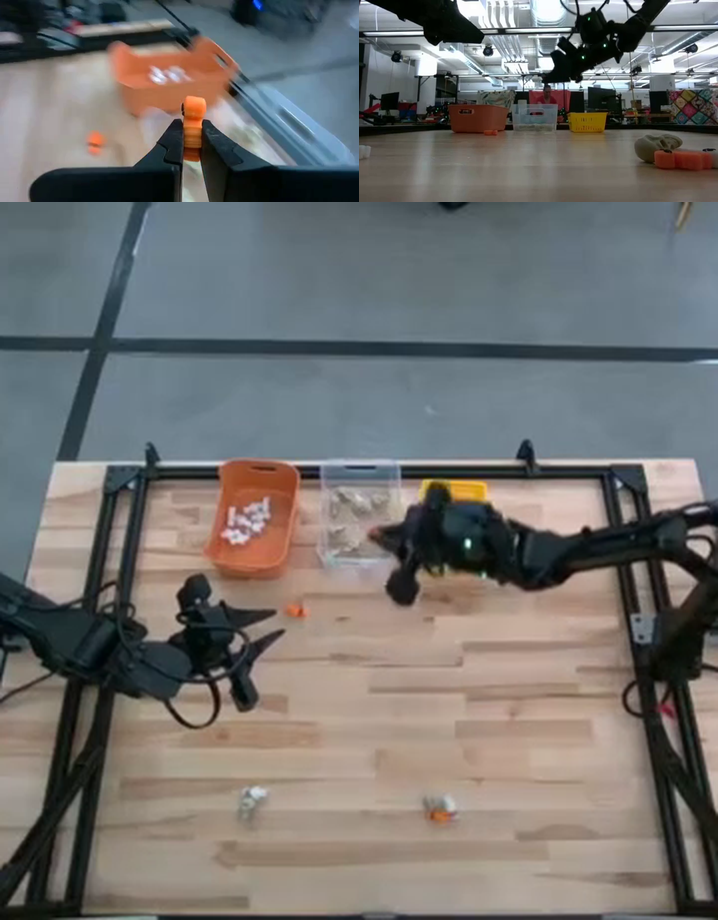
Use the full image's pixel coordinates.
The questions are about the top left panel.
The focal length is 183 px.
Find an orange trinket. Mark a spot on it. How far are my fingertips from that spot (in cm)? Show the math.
Where the fingertips would meet: pixel (196, 131), depth ≈ 10.9 cm
Orange trinket: pixel (194, 126), depth ≈ 9.5 cm
Forward = object depth - fingertip depth = 9.5 - 10.9 = -1.4 cm
Right of the fingertips ≈ -0.2 cm
Down from the fingertips ≈ -0.5 cm
Straight-line distance = √(forward² + right² + down²) = √((-1.4)² + (-0.2)² + (-0.5)²) = 1.5 cm
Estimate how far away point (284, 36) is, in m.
3.016
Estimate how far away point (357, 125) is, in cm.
154.6
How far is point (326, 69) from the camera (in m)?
2.265
